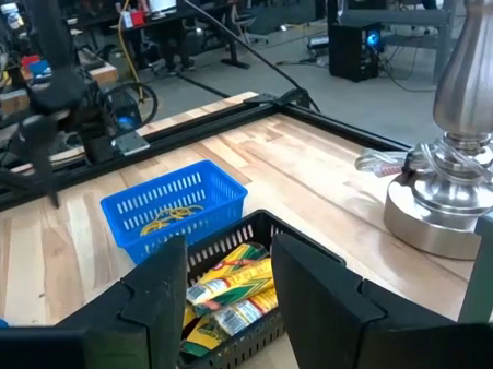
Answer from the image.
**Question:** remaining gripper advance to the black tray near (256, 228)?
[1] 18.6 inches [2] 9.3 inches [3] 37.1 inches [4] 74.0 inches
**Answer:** [2]

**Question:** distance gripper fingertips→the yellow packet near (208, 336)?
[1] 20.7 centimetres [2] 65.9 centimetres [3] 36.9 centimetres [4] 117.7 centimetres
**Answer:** [1]

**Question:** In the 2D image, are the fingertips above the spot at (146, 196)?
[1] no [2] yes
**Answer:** [1]

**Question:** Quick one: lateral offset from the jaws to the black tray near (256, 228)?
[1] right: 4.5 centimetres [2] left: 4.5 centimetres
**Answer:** [1]

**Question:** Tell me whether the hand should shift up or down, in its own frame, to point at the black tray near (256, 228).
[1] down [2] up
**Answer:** [1]

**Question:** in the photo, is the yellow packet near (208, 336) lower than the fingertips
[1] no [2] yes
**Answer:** [2]

